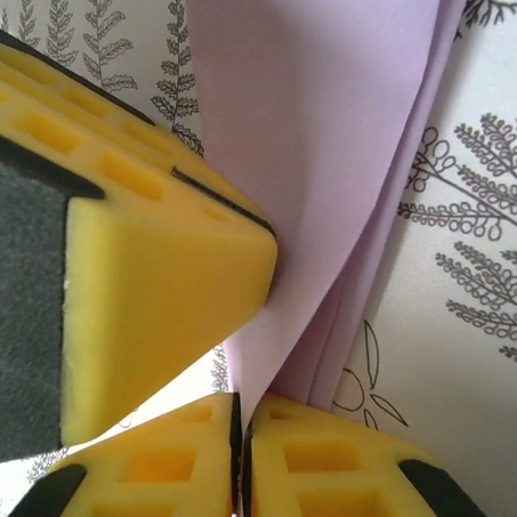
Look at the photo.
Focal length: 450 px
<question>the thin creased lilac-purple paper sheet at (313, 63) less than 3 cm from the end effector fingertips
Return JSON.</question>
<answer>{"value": false}</answer>
